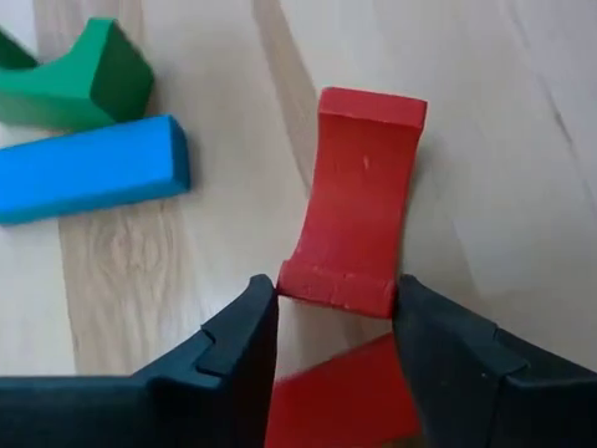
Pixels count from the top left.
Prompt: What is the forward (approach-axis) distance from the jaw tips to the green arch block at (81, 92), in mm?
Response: Around 33 mm forward.

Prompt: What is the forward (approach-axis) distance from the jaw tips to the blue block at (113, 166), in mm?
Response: Around 34 mm forward.

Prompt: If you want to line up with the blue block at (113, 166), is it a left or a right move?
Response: For the blue block at (113, 166), it's left.

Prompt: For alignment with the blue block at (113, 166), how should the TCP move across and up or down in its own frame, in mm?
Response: The sideways and vertical offset from the gripper's axis to the blue block at (113, 166) is 70 mm to the left and 29 mm up.

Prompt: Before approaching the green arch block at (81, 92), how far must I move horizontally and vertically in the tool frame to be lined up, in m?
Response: The gripper should go 0.076 m to the left and 0.052 m up.

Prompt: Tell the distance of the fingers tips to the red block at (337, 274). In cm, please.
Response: I estimate 0.7 cm.

